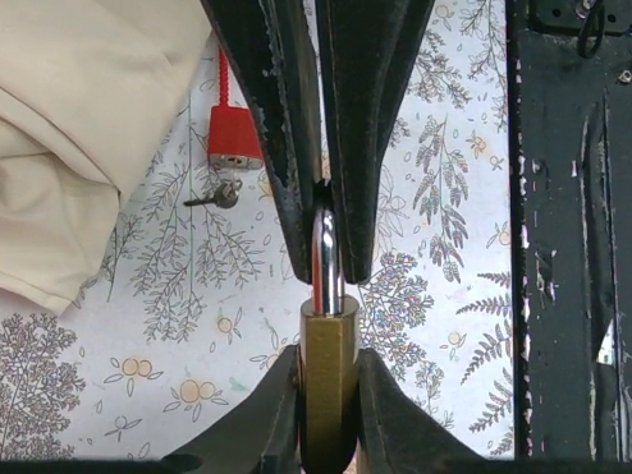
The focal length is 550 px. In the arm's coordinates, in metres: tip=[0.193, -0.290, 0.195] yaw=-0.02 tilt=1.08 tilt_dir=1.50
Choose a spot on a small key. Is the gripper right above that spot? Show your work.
Small key: at (227, 197)
Spot straight below the gripper: (332, 356)
Gap right in the image ≈ -0.049 m
Gap up in the image ≈ 0.107 m
Image right, in the arm's axes = (cos(yaw), sin(yaw)) = (cos(-0.02), sin(-0.02)) = (1.000, -0.020)
Image up, in the arm's axes = (-sin(yaw), cos(yaw)) = (0.020, 1.000)
Move = gap right × image right + gap up × image up = -0.049 × (1.000, -0.020) + 0.107 × (0.020, 1.000) = (-0.047, 0.108) m
Target = tip + move = (0.193, -0.290) + (-0.047, 0.108) = (0.146, -0.182) m
Distance to move = √((-0.047)² + 0.108²) = 0.118 m
Lined up (within 0.02 m)? 0.118 ≥ 0.02, so no
